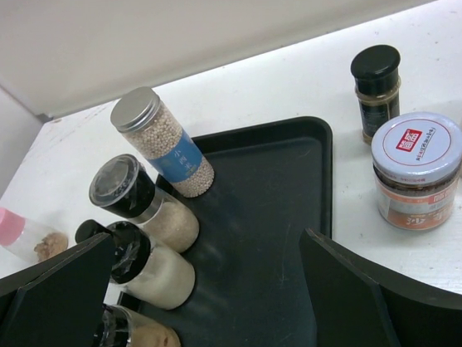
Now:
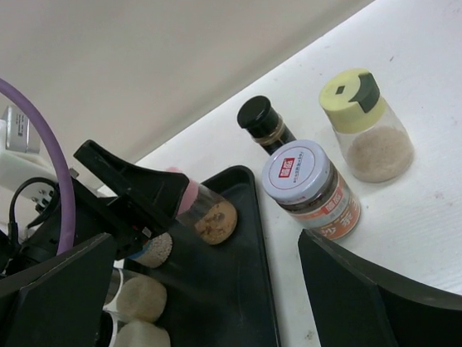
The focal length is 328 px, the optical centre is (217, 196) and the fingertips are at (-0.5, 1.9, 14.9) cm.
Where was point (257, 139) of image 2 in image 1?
[362, 95]
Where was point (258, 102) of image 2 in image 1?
[385, 53]
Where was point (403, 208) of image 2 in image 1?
out of view
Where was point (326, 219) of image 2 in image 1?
[424, 209]
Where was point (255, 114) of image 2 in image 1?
[376, 67]
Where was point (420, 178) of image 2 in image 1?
out of view
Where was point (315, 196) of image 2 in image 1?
[435, 182]
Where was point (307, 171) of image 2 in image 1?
[438, 152]
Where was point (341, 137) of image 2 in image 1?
out of view
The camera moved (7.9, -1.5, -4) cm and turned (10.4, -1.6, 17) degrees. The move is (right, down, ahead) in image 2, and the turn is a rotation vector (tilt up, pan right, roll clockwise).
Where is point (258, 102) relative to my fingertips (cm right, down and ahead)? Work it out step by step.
In image 1: (385, 53)
Lens distortion: small
With the camera's turn undone = (385, 53) rotated by (-10.4, 1.6, -17) degrees = (346, 77)
Parallax in x = 346 - 258 = 88 px
Pixels from centre = 346 - 217 = 129 px
Depth = (focal length · move right - pixels from centre · move ahead) / parallax = (328 · 7.9 - 129 · (-4)) / 88 = (2591.2 - (-516)) / 88 = 3107.2 / 88 = 35.3 cm
Right of the camera = (x - centre x) · depth / focal length = (258 - 217) · 35.3 / 328 = 4.4 cm
Down from the camera = (y - centre y) · depth / focal length = (102 - 196) · 35.3 / 328 = -10.1 cm
From the fingertips = (right, down, depth) - fingertips = (4.4, -10.1, 35.3) - (-0.5, 1.9, 14.9) = (4.9, -12.0, 20.4) cm
Between the fingers? no
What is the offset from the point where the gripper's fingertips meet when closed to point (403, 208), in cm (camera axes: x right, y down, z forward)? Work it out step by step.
In image 1: out of view, so can't triangulate
Depth by eye ≈ 30.4 cm
Right of the camera ≈ 17.5 cm
Down from the camera ≈ 1.2 cm
From the fingertips = (right, down, depth) - fingertips = (17.5, 1.2, 30.4) - (-0.5, 1.9, 14.9) = (18.0, -0.7, 15.5) cm
Between the fingers? no
